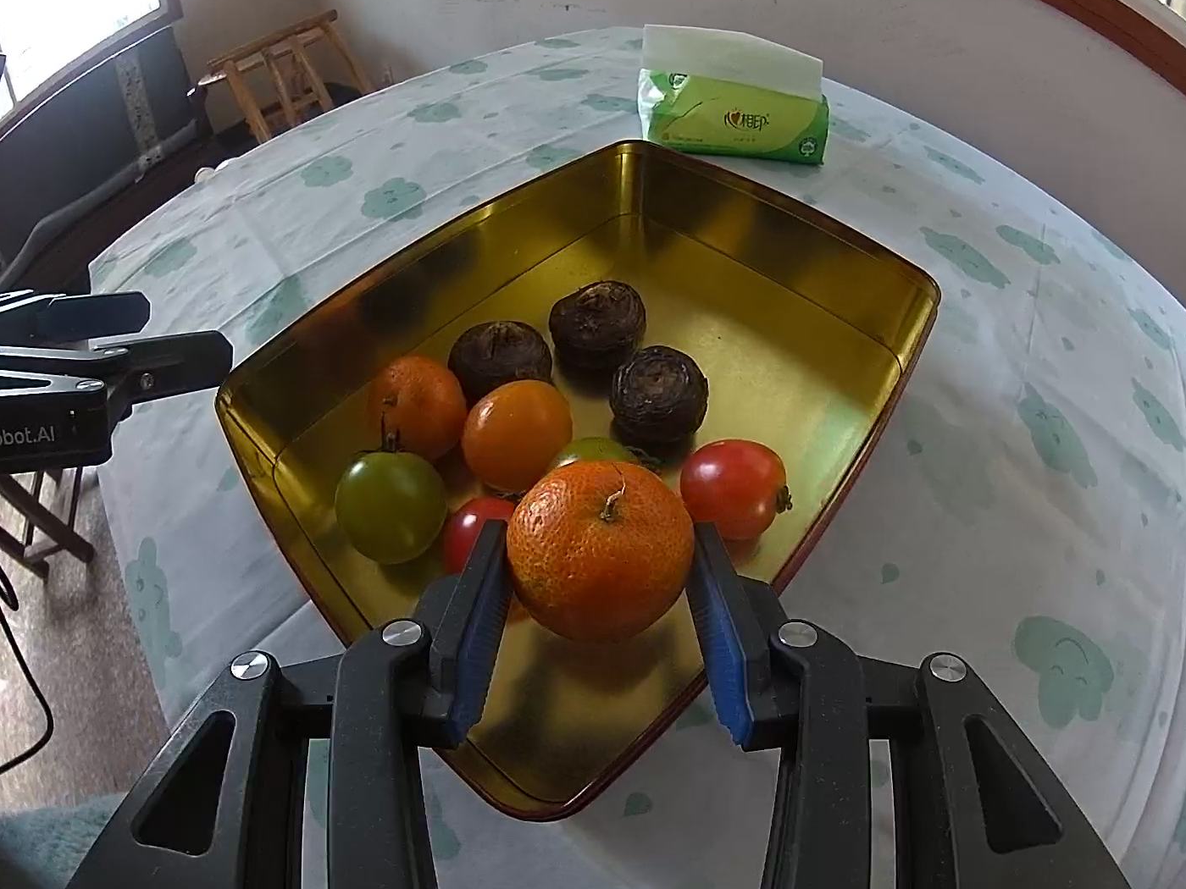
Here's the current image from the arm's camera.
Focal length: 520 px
Measured from the camera, the tangerine at pixel (418, 408) is 167 millimeters away.
The estimated width of the orange at pixel (601, 538) is 38 millimeters.
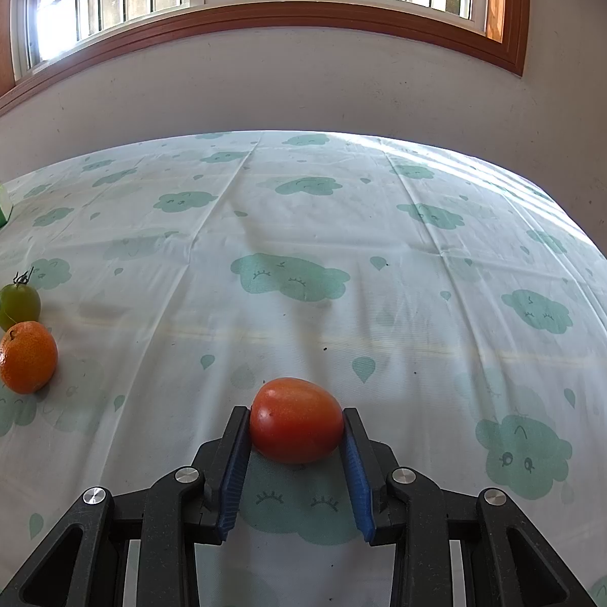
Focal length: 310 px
Measured from the camera, the tomato at pixel (296, 418) is 102 millimeters away.
The estimated width of the tomato at pixel (296, 418) is 33 millimeters.
